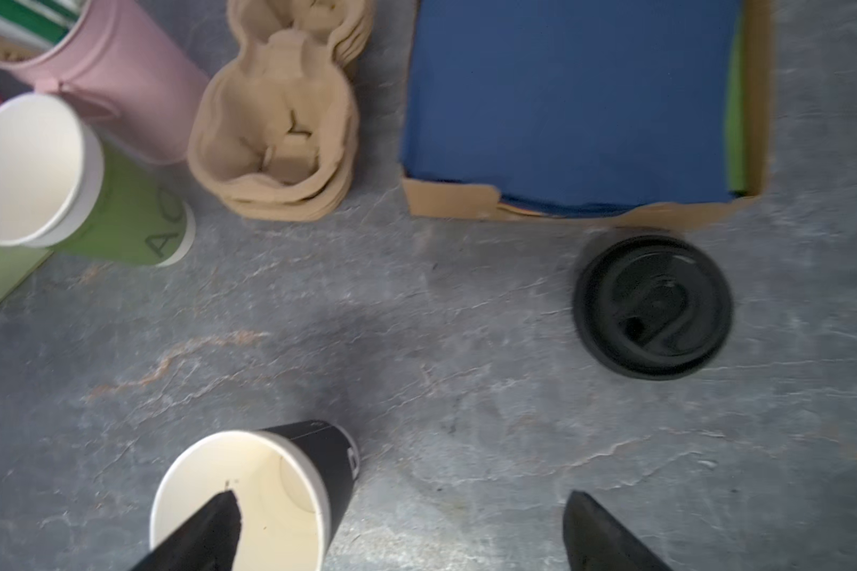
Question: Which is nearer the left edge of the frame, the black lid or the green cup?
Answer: the green cup

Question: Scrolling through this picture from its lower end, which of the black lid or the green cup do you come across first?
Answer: the black lid

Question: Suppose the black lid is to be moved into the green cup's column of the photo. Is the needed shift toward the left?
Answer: yes

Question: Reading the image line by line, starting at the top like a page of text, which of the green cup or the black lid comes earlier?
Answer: the green cup

